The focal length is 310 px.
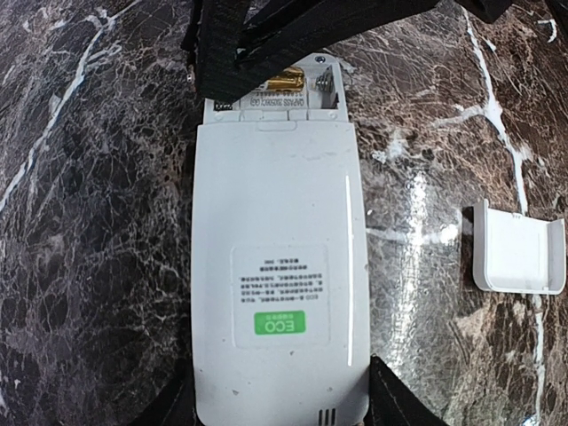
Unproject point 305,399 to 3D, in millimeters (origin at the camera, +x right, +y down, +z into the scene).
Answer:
(9, 55, 79)

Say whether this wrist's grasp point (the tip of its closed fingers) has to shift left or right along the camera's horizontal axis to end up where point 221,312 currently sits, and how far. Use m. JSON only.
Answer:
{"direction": "left", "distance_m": 0.019}

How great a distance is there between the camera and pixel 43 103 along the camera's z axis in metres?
0.123

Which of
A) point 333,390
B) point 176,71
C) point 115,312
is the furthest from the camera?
point 176,71

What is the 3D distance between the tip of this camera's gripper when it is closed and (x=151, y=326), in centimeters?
5.0

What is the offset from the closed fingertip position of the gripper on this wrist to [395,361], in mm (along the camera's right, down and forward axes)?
(41, 0, 5)

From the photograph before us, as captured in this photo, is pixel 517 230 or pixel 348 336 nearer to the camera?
pixel 348 336

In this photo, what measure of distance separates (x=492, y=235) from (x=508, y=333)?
0.044 metres

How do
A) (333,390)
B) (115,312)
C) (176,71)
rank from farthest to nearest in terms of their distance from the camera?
(176,71) > (115,312) > (333,390)

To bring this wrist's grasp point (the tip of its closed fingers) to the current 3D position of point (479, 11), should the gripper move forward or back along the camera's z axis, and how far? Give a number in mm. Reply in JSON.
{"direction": "back", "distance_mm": 38}

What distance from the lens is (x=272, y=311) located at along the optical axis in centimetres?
8.5

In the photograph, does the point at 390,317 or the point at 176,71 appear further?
the point at 176,71

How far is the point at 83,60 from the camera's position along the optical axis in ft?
0.421

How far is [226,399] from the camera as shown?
79 mm

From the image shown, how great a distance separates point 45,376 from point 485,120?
0.236 m

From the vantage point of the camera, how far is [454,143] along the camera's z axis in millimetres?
118

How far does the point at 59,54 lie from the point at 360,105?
17.1 cm

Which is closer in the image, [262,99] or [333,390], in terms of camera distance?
[333,390]

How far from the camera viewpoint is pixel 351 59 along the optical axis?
0.417 feet

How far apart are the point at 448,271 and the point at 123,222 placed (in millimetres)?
129

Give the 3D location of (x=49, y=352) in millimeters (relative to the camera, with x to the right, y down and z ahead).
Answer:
(-97, 59, 95)

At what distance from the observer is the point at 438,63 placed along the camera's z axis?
12.9 cm

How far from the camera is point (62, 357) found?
9.5 centimetres

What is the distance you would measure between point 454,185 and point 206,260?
0.337ft

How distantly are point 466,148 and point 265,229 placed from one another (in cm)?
9.9

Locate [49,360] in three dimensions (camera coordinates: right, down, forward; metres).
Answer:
(-0.097, 0.063, 0.094)

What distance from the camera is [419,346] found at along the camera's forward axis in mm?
99
